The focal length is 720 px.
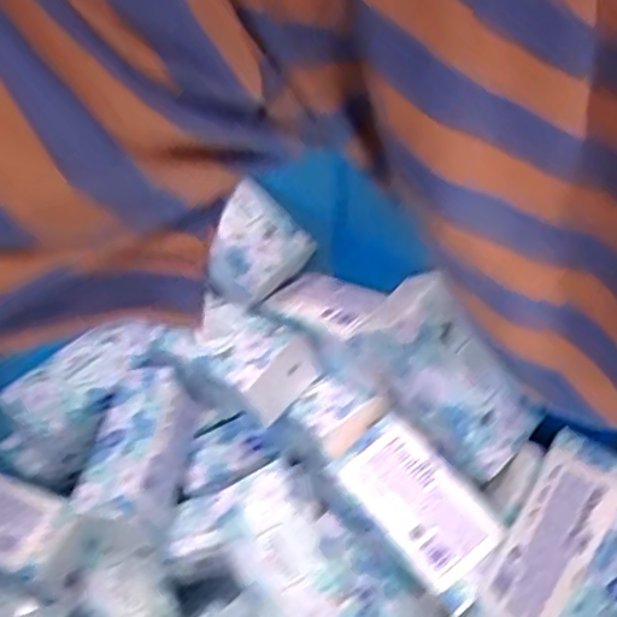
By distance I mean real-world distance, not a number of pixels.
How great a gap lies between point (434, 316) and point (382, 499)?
6.80 inches

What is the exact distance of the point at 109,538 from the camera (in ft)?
2.506

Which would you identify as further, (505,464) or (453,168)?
(505,464)

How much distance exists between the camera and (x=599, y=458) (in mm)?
540

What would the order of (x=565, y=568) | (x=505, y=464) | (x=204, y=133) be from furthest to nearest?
(x=505, y=464)
(x=565, y=568)
(x=204, y=133)

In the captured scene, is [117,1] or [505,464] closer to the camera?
[117,1]

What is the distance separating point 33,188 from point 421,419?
1.881ft

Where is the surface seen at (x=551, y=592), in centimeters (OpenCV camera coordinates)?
(18.0, 21.1, 52.7)

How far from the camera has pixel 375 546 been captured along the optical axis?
2.411 ft

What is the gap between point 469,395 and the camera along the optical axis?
641mm

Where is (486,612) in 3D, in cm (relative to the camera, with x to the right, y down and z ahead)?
(14.5, 24.8, 57.4)

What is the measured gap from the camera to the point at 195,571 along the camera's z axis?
74.5 cm

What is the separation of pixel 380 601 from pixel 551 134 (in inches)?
24.27

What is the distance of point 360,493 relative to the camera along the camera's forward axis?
653 millimetres

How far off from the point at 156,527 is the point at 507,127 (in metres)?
0.666

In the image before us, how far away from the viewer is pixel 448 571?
0.606 metres

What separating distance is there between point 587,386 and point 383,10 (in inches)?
5.74

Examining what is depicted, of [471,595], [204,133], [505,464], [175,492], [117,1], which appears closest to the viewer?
[117,1]

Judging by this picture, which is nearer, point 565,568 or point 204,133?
point 204,133

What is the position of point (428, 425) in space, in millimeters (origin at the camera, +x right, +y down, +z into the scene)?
(112, 110, 669)

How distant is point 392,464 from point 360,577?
0.455 ft

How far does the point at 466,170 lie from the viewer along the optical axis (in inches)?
7.61

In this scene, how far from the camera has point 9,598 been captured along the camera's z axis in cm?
70.2
